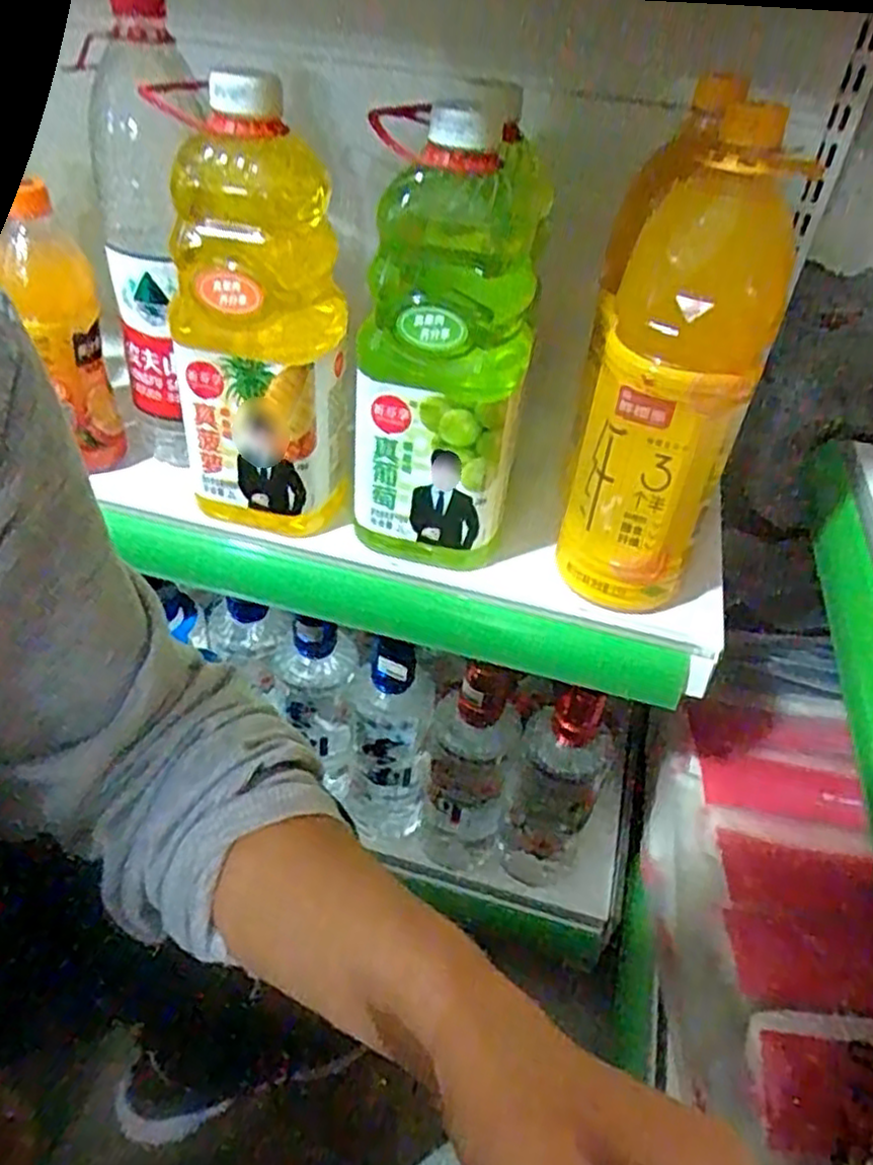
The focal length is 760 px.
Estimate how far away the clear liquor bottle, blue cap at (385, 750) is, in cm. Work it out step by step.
Edge pixels: (399, 641), (382, 840)
Physical span ≈ 17.2 cm
Span in the image = √((399 − 382)² + (840 − 641)²) = 200 px
Depth = focal length × physical span / span in the image = 760 × 17.2 / 200 = 65.4 cm
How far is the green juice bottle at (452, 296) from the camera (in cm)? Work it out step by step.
Edge pixels: (486, 81), (412, 559)
Physical span ≈ 31.6 cm
Span in the image = √((486 − 412)² + (559 − 81)²) = 484 px
Depth = focal length × physical span / span in the image = 760 × 31.6 / 484 = 49.6 cm
